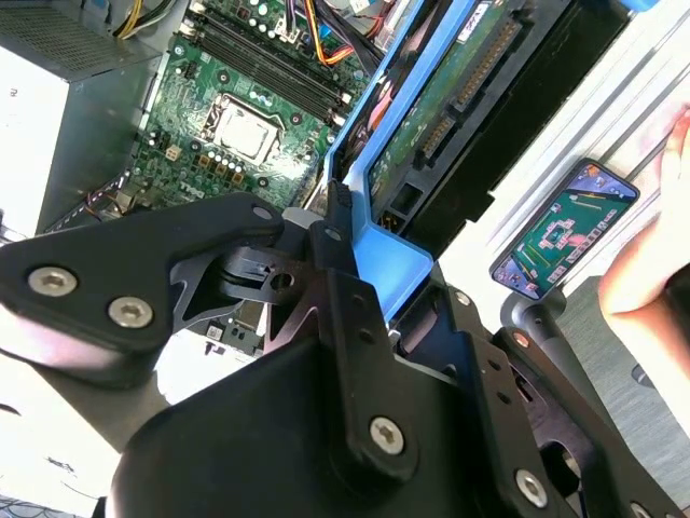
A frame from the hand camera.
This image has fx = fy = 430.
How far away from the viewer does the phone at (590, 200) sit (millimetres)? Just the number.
449

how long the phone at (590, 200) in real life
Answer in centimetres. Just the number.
16.3

